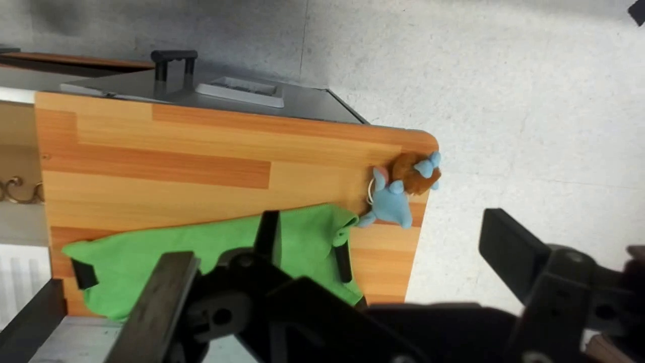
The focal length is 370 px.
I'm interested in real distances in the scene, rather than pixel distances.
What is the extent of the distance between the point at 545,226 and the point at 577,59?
50.6 centimetres

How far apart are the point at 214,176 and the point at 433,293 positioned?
1.056 metres

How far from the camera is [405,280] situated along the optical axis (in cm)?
43.3

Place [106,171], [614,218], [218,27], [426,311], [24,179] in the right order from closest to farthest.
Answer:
[426,311] < [106,171] < [24,179] < [218,27] < [614,218]

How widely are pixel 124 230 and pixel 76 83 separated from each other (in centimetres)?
15.5

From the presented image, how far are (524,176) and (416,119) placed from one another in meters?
0.390

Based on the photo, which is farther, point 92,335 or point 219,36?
point 219,36

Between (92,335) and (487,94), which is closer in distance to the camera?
(92,335)

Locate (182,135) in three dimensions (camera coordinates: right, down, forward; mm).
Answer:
(-137, -45, 362)

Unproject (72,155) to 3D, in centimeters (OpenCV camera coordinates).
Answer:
(-24.3, -2.6, 36.1)

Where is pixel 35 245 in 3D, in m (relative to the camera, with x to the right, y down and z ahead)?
(-0.300, 0.067, 0.387)

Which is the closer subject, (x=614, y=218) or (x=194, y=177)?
(x=194, y=177)

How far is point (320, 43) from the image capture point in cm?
95.5

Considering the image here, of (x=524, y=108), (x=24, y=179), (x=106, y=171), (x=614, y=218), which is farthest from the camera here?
(x=614, y=218)

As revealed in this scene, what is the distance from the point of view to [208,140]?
365mm

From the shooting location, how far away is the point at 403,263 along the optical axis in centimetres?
42.5

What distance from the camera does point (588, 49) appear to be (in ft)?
3.317

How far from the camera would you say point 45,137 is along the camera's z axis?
0.354 m

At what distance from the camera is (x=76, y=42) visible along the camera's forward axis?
0.898 metres

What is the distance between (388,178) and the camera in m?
0.391

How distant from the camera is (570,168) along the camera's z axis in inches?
44.26

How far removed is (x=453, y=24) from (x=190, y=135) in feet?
2.780

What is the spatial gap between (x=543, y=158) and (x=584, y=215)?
260 mm
